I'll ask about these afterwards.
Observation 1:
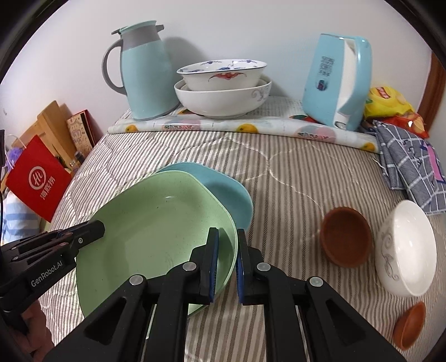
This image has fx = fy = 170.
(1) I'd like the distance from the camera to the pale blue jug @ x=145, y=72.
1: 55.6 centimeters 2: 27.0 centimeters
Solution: 2
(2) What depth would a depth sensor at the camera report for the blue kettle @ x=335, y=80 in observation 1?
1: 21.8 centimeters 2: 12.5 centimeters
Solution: 1
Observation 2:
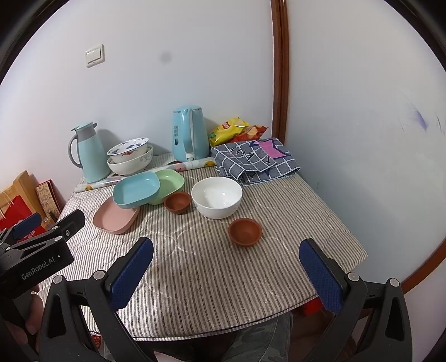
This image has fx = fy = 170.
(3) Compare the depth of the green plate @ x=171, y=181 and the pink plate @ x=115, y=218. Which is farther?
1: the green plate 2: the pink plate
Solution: 1
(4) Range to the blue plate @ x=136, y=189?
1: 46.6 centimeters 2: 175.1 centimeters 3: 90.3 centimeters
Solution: 1
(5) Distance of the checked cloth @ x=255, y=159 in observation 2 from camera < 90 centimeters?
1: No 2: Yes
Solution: 2
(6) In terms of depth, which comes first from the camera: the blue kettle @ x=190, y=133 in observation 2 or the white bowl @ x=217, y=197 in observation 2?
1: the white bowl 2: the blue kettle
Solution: 1
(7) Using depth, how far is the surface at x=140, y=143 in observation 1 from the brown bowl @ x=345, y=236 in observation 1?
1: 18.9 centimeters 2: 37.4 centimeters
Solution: 2
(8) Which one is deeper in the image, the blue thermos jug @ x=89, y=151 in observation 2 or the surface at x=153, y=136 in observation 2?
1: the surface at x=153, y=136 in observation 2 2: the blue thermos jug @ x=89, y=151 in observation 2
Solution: 1
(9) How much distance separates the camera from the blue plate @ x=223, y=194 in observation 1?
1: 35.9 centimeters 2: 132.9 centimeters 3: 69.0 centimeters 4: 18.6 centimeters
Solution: 4
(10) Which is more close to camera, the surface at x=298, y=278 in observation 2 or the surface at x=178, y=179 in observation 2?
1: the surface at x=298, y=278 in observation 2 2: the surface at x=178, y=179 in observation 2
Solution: 1
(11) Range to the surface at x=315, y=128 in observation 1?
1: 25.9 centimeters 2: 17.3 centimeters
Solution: 1
